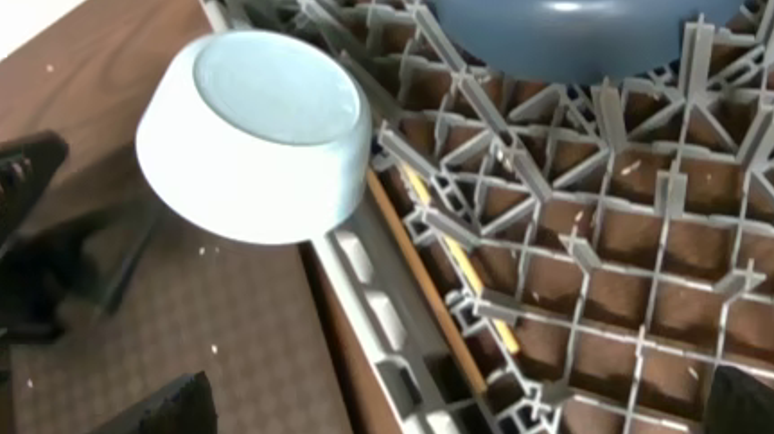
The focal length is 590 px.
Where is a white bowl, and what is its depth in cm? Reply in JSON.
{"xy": [254, 135], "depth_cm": 25.7}
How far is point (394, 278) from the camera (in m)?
0.339
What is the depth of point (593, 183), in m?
0.356
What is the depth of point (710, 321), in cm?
32.0
